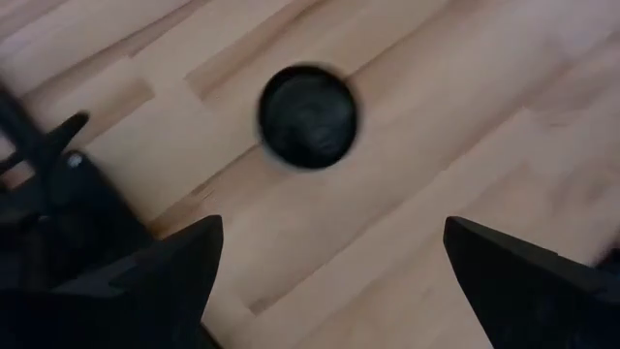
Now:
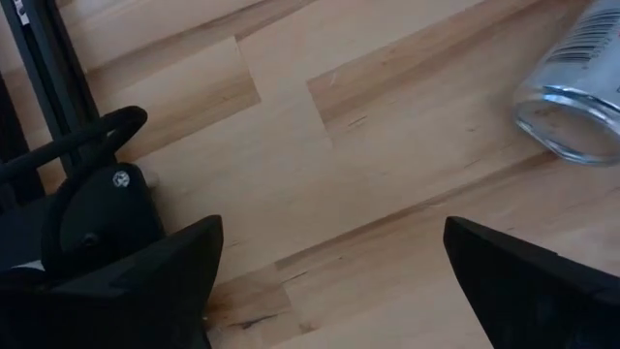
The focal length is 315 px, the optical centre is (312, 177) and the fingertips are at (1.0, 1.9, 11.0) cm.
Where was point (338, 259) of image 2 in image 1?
[232, 177]
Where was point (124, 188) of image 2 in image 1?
[78, 167]
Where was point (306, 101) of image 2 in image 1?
[185, 90]
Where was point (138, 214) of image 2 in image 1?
[93, 182]
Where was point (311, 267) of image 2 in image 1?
[216, 186]
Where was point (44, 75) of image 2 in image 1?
out of view
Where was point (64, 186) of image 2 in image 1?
[33, 178]
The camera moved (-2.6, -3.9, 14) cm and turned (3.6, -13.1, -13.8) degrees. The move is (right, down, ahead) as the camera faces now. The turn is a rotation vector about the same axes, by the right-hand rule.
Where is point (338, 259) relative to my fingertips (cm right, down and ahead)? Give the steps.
Same point in image 1: (232, 177)
Lens distortion: small
Without the rotation = (232, 177) rotated by (-3.6, 13.1, 13.8) degrees = (305, 186)
Shift in y = 186 − 259 = -73 px
Pixels from centre = 186 − 177 = 9 px
Depth = (focal length × move down − pixels from centre × move ahead) ÷ shift = (315 × (-3.9) − 9 × 14) ÷ (-73) = (-1228.5 − 126) ÷ (-73) = -1354.5 ÷ (-73) = 18.6 cm
Right of the camera = (x − centre x) × depth ÷ focal length = (338 − 312) × 18.6 ÷ 315 = 1.5 cm
Down from the camera = (y − centre y) × depth ÷ focal length = (259 − 177) × 18.6 ÷ 315 = 4.8 cm
Offset = (right, down, depth) − fingertips = (1.5, 4.8, 18.6) − (1.0, 1.9, 11.0) = (0.5, 2.9, 7.6) cm
Between the fingers? no
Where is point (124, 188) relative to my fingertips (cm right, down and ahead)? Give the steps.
Same point in image 1: (78, 167)
Lens distortion: small
Without the rotation = (78, 167) rotated by (-3.6, 13.1, 13.8) degrees = (181, 146)
Shift in x = 181 − 124 = 57 px
Pixels from centre = 181 − 312 = -131 px
Depth = (focal length × move right − pixels from centre × move ahead) ÷ shift = (315 × (-2.6) − (-131) × 14) ÷ 57 = (-819 − (-1834)) ÷ 57 = 1015 ÷ 57 = 17.8 cm
Right of the camera = (x − centre x) × depth ÷ focal length = (124 − 312) × 17.8 ÷ 315 = -10.6 cm
Down from the camera = (y − centre y) × depth ÷ focal length = (188 − 177) × 17.8 ÷ 315 = 0.6 cm
Offset = (right, down, depth) − fingertips = (-10.6, 0.6, 17.8) − (1.0, 1.9, 11.0) = (-11.6, -1.3, 6.8) cm
Between the fingers? no
